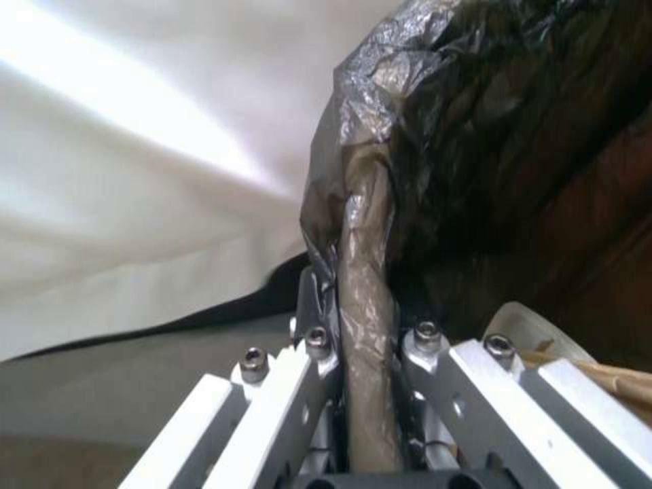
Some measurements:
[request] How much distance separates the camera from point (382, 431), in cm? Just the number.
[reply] 8.9
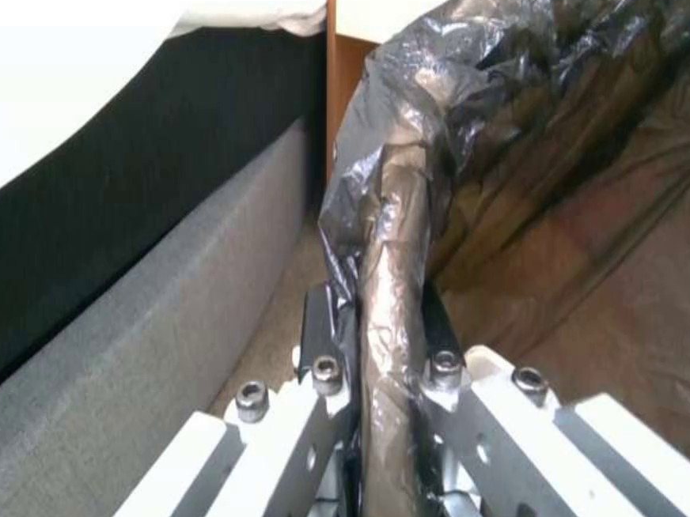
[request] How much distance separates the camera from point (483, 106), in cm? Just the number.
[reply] 12.6
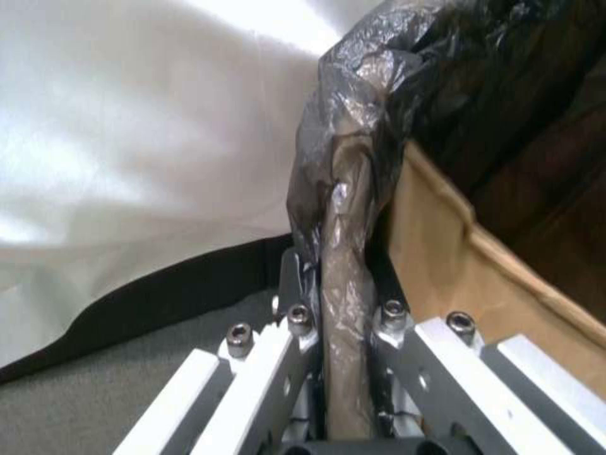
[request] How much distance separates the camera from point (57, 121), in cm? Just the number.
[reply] 15.1
